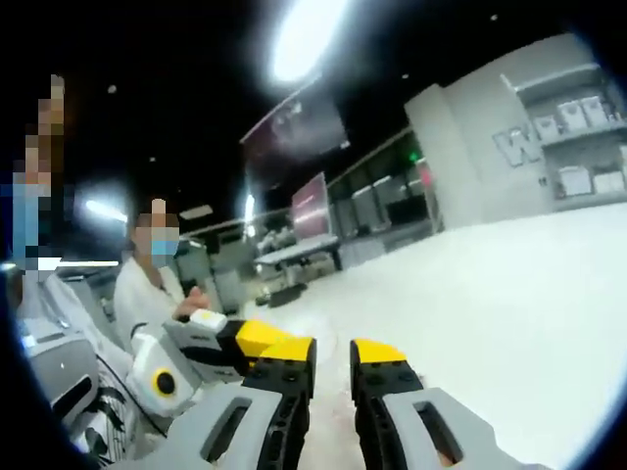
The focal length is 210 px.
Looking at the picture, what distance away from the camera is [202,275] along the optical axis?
11.461 feet

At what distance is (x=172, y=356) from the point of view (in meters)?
0.120

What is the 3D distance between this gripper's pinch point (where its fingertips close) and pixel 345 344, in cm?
17.4

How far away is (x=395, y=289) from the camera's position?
43.8 centimetres

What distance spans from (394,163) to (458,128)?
5.105 feet

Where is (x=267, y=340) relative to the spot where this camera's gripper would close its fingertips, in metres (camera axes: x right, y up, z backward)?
(-0.050, -0.011, 0.002)

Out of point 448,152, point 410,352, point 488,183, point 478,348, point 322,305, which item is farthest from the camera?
point 448,152

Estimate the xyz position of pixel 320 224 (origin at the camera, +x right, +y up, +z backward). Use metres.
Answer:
(-0.017, 0.066, -0.783)

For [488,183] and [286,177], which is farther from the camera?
[488,183]

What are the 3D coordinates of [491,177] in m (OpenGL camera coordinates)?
(1.965, 0.766, -1.792)

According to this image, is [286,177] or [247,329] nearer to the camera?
[247,329]

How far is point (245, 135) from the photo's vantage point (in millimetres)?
940

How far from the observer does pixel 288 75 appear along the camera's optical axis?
173.3 centimetres

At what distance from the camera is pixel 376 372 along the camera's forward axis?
0.071 metres

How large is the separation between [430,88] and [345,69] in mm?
1242

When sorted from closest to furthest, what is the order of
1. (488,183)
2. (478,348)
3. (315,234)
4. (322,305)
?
(478,348)
(322,305)
(315,234)
(488,183)

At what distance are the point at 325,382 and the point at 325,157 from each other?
27.15 inches

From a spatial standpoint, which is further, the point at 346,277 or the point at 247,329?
the point at 346,277

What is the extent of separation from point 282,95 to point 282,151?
1950 millimetres

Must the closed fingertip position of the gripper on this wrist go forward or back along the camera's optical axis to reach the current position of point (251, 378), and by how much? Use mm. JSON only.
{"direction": "back", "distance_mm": 64}

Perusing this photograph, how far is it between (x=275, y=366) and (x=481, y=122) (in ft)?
9.496

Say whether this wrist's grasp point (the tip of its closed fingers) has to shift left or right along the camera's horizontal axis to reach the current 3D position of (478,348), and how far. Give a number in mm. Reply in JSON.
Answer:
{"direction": "right", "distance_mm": 151}

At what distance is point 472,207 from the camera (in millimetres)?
2105

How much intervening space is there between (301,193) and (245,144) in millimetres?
433

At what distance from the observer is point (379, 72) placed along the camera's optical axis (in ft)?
6.375

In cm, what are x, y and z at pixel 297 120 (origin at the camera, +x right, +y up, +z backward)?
(-11.3, 48.9, -72.9)

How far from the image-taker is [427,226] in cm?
259.6
